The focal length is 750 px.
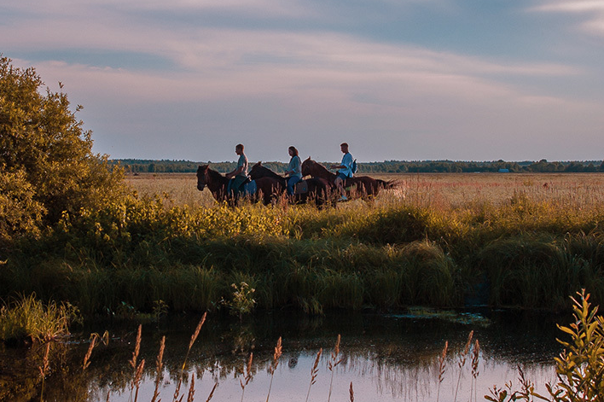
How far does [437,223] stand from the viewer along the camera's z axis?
536 inches

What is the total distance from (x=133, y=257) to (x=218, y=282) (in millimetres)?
1582

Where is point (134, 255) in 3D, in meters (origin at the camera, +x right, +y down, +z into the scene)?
(-2.69, 0.87, 11.84)

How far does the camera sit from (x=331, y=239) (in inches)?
510

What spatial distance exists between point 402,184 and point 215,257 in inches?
354

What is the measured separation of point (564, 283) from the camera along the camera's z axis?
11486mm

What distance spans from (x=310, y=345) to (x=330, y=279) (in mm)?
2339

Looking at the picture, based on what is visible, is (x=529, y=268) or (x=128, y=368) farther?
(x=529, y=268)

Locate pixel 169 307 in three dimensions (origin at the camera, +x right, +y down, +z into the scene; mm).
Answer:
(-1989, 1590, 11124)

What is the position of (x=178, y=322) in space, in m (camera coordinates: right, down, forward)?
(-1.72, 1.68, 10.38)

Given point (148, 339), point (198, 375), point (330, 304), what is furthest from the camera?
point (330, 304)

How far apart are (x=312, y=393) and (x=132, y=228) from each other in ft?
19.9

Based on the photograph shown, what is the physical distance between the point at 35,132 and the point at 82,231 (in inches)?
69.9

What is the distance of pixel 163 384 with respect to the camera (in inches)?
289

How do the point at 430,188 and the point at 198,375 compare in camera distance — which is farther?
the point at 430,188

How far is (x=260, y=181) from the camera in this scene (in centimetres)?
1911

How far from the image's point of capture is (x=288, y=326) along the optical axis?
10.3 meters

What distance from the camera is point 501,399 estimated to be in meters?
3.46

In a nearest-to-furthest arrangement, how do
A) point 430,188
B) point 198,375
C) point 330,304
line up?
point 198,375 → point 330,304 → point 430,188

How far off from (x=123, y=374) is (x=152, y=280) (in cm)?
323

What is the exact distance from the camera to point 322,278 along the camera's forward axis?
11470 mm

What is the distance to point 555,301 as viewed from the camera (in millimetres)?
11290

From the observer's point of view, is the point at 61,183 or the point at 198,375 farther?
the point at 61,183
